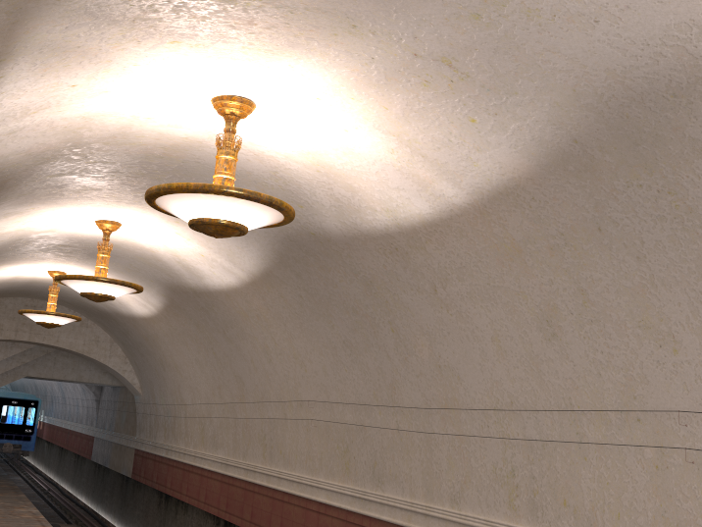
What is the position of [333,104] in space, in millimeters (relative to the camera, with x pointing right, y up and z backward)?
(-113, 1052, -5771)

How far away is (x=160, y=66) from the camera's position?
208 inches

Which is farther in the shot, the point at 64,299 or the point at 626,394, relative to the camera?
the point at 64,299

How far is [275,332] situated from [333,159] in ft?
15.7

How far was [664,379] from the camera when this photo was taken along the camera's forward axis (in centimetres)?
551

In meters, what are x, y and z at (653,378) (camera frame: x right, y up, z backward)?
(1.96, -0.74, -5.59)

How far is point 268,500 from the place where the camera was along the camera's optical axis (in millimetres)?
12116

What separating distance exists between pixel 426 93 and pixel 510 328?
89.6 inches

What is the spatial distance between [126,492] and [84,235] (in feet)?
37.4

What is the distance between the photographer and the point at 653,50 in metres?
4.09

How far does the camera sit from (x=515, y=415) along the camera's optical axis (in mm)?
7031

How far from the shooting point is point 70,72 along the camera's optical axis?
5032 millimetres

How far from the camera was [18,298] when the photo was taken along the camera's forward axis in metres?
18.8

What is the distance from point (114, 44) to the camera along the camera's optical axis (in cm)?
477

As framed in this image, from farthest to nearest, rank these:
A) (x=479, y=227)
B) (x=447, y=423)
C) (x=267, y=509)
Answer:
(x=267, y=509)
(x=447, y=423)
(x=479, y=227)

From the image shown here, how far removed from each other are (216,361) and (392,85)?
930 centimetres

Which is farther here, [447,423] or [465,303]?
[447,423]

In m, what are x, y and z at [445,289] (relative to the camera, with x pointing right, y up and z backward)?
(0.79, -0.22, -7.24)

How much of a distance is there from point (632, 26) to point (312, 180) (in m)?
3.60

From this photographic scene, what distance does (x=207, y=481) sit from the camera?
14.8 metres

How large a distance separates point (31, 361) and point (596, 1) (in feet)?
64.2

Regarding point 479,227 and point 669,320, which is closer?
point 669,320

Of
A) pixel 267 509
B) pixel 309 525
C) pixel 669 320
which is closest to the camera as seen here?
pixel 669 320
